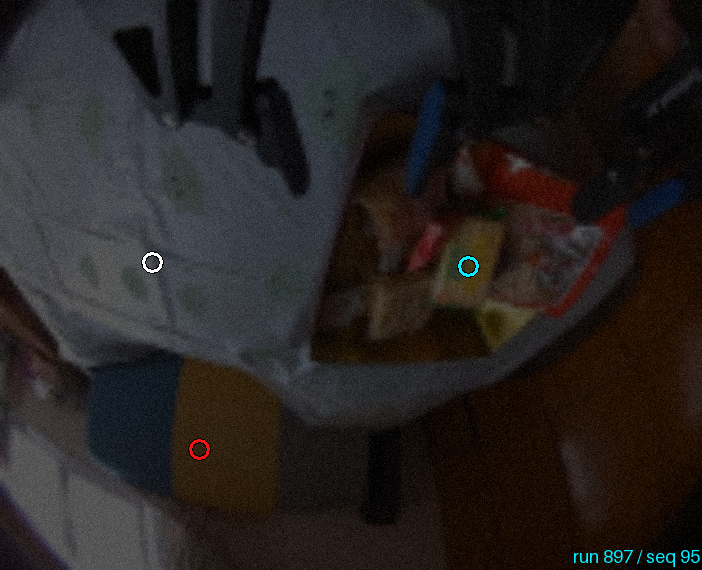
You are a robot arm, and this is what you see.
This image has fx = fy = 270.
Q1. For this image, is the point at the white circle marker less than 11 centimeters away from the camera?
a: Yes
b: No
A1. b

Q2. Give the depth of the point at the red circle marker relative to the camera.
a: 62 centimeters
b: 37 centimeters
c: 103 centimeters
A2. a

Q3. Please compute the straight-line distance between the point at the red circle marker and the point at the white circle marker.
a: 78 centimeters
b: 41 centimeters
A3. a

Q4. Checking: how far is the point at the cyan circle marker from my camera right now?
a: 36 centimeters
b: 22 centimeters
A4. b

